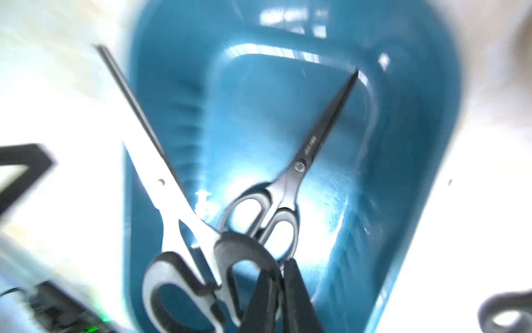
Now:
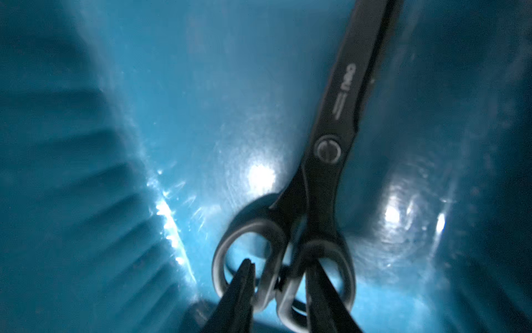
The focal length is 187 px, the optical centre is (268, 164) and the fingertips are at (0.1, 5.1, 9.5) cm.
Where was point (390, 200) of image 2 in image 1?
[321, 198]
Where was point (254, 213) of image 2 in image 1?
[256, 189]
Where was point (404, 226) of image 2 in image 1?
[326, 214]
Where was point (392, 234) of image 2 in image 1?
[319, 216]
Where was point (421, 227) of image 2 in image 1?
[333, 215]
